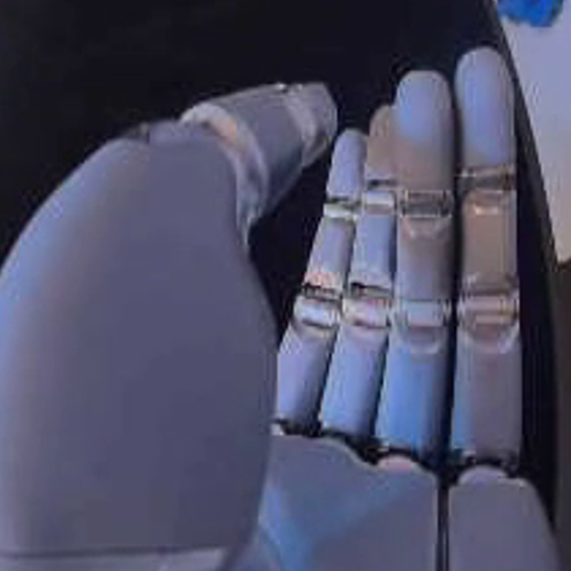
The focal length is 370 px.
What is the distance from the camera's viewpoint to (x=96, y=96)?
916 millimetres

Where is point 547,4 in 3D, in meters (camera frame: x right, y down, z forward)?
(0.177, -0.137, 0.179)

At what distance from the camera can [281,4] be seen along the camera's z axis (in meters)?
0.785

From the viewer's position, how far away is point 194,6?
0.856 meters

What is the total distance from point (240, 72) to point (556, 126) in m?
0.697

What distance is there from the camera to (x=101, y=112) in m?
0.886

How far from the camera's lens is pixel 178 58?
84.7 centimetres

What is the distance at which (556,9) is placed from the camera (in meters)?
0.177

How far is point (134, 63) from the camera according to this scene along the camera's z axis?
0.889 metres

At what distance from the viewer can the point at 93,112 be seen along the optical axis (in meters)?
0.903

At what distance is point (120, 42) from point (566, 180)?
3.631 feet

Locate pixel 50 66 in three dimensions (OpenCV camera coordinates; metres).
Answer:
(-0.805, -0.588, 1.010)

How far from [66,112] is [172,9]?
0.416 metres

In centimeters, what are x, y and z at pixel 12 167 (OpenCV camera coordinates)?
(-91.0, -29.4, 99.4)

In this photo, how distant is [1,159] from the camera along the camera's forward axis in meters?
1.021
